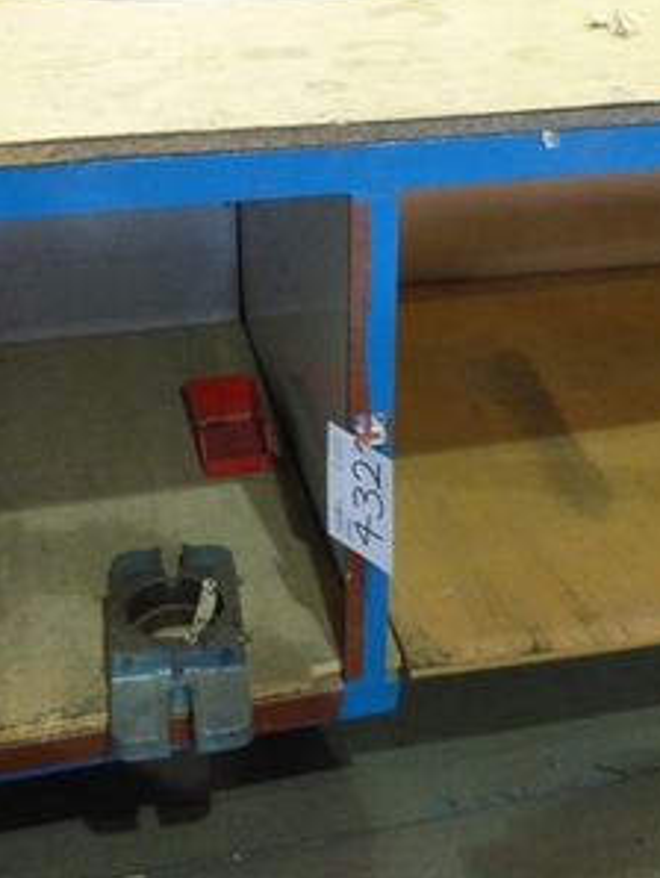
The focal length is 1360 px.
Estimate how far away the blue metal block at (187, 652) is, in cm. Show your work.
Endpoints: (156, 547), (156, 761)
Real size: about 23.3 cm
Apparent size = 761 - 547 = 214 px
Distance from the camera = focal length * real size / apparent size = 1360 * 23.3 / 214 = 148.1 cm
